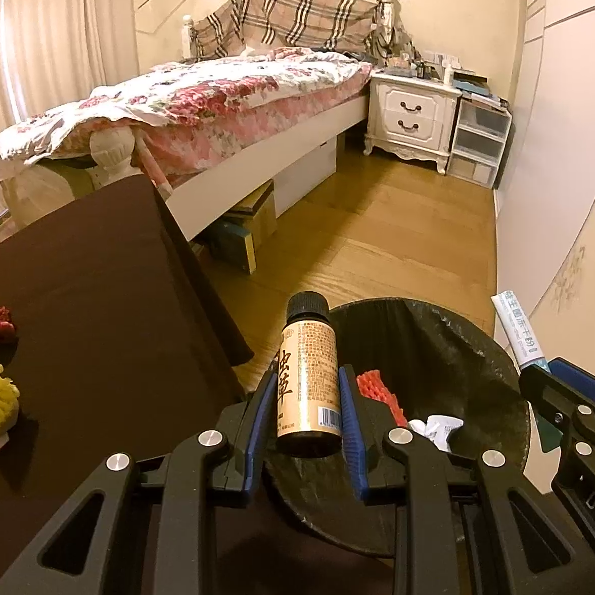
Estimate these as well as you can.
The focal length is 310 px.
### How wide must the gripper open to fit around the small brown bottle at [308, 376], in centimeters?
Around 2.2 centimeters, I'd say.

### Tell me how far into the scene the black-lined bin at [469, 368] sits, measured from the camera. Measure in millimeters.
Its depth is about 291 millimeters.

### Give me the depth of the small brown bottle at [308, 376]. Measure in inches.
4.2 inches or so.

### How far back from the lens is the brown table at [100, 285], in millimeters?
The depth is 187 millimeters.

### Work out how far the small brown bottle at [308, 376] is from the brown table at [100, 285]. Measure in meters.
I get 0.172 meters.

